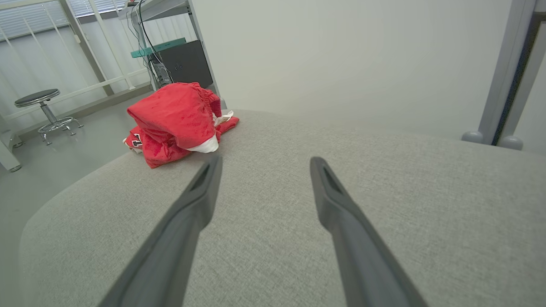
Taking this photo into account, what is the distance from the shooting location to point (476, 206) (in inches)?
7.78

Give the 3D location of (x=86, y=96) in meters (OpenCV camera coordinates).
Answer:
(-2.111, -0.653, 2.410)

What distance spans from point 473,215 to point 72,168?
193.9 cm

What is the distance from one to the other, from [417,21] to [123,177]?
66.3 centimetres

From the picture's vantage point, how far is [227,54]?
2.965 ft

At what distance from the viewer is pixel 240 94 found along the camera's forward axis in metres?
0.986

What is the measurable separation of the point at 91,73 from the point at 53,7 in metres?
0.691

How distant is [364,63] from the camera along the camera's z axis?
0.583m

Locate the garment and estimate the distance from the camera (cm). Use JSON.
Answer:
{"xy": [174, 121], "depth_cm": 31.5}

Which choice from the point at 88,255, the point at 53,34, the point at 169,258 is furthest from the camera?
the point at 53,34

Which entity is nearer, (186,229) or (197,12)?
(186,229)

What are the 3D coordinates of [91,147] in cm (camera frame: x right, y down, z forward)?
(-138.4, -4.3, 163.2)

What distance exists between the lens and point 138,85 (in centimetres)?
267.2

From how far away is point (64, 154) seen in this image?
164.5 centimetres

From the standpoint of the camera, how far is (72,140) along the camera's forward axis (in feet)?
6.169

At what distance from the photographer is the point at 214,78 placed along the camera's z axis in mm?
1043

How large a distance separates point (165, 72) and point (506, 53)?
2.096m

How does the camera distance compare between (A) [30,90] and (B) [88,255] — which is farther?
(A) [30,90]
